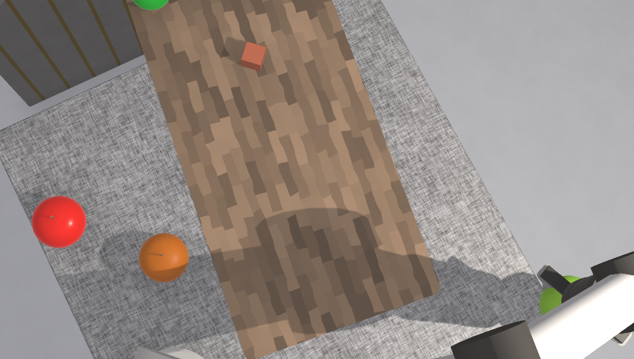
Of the two, the point at <608, 295> and the block at pixel <253, 56>, the one nearest the camera is the point at <608, 295>.
In the comparison between the point at <199, 61> and the point at <39, 255>, the closer to the camera is the point at <199, 61>.
The distance from the camera to the point at <625, 197> is 1889 mm.
The z-distance from the camera to the point at <140, 252> is 1081 mm.
The camera sees the point at <71, 219> at a depth of 1069 mm.
